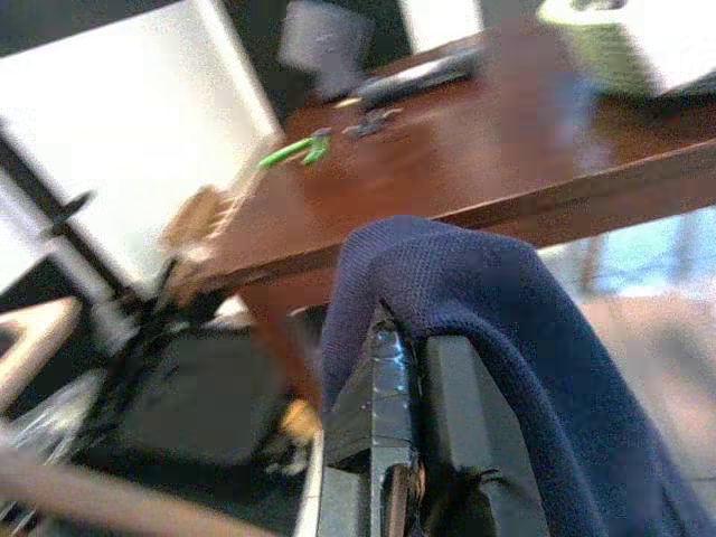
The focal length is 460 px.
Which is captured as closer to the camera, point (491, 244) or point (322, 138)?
point (491, 244)

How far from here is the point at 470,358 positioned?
7.8cm

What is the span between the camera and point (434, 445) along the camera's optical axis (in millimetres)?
63

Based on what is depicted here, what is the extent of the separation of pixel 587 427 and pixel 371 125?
64.1 centimetres

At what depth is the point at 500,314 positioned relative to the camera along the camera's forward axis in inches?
4.06

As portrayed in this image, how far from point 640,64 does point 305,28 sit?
2.037ft

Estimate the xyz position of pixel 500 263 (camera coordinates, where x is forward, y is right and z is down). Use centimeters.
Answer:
(10.1, 3.0, -0.1)

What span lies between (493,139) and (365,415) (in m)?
0.50

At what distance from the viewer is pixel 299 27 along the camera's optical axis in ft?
2.79

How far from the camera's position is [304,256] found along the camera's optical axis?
470 mm

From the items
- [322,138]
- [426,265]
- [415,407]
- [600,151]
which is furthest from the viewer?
[322,138]

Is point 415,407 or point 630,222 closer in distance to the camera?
point 415,407

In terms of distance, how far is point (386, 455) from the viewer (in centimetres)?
6.1

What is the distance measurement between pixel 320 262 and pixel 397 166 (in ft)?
0.53

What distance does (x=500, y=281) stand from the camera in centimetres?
10.1

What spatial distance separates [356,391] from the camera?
7.1 centimetres

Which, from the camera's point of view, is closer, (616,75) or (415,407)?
(415,407)

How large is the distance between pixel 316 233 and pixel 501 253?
39.2 centimetres

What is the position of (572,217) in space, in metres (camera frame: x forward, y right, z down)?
(0.429, 0.195, -0.046)

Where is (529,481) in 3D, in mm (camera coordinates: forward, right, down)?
(64, 23, 30)

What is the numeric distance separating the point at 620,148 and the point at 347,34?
0.64 metres

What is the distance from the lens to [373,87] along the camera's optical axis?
76.4 cm

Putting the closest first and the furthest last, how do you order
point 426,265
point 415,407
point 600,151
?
point 415,407
point 426,265
point 600,151
